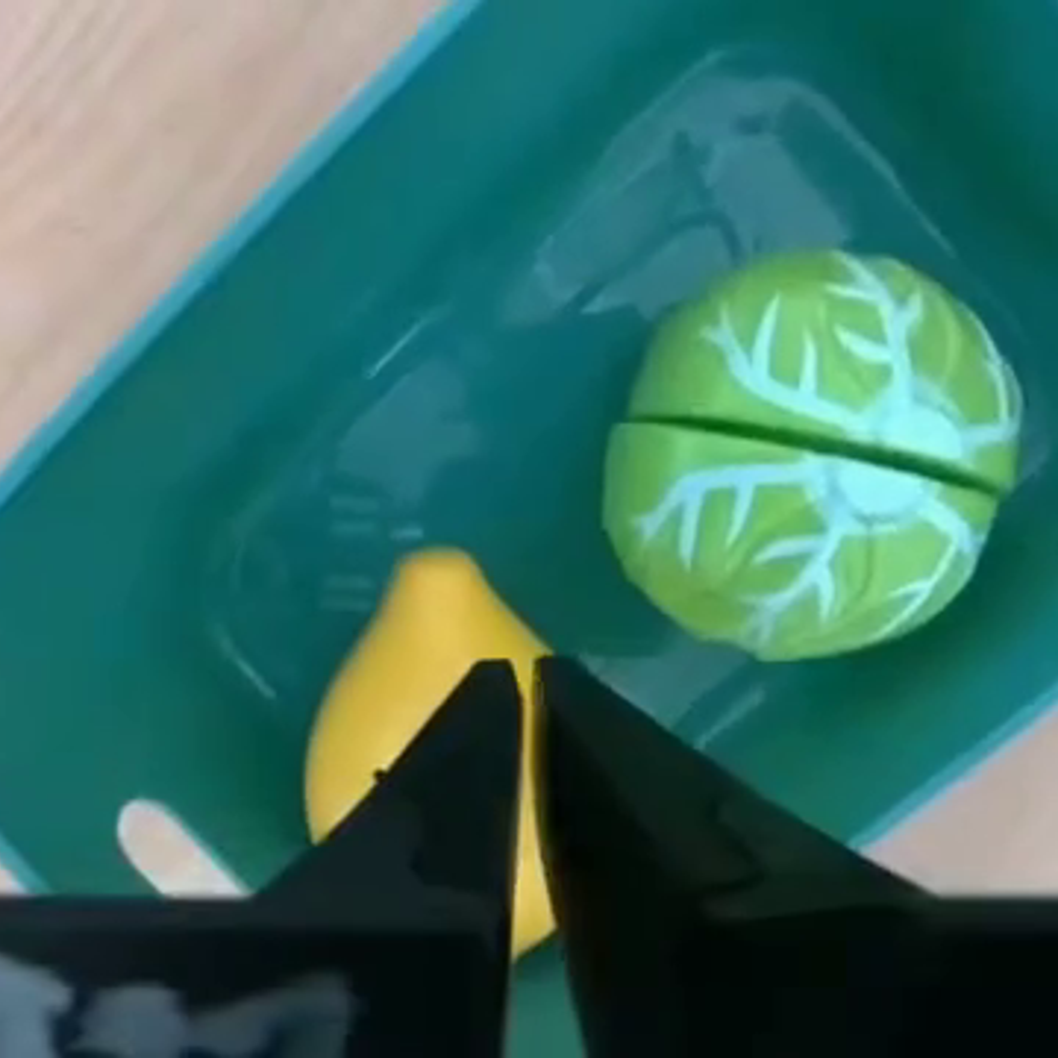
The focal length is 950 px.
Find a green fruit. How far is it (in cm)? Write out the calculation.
Position in the image: (812, 454)
Endpoints: (731, 638), (900, 267)
Apparent size = √((900 - 731)² + (638 - 267)²) = 408 px
True size ≈ 4.8 cm
Distance = focal length · true size / apparent size = 950 · 4.8 / 408 = 11.2 cm
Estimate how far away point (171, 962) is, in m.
0.034
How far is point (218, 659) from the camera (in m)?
0.154
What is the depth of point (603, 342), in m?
0.149
